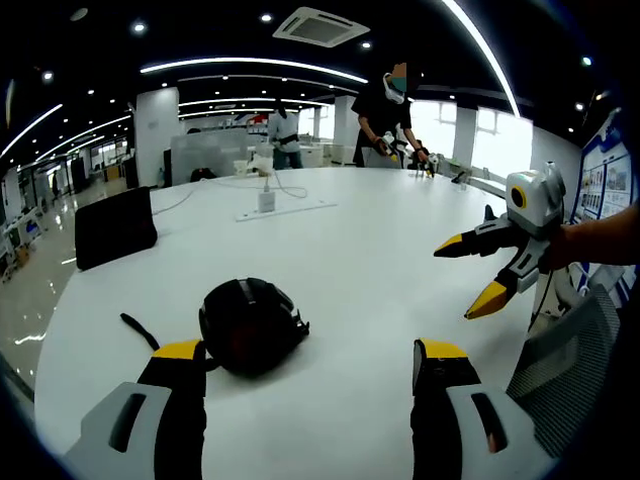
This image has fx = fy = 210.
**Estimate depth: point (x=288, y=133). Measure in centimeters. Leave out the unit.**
289.6

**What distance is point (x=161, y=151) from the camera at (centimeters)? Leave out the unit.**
388.3

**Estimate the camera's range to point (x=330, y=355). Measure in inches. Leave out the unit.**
8.2

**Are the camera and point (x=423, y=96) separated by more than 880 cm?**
No.

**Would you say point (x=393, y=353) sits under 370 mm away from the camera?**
Yes.

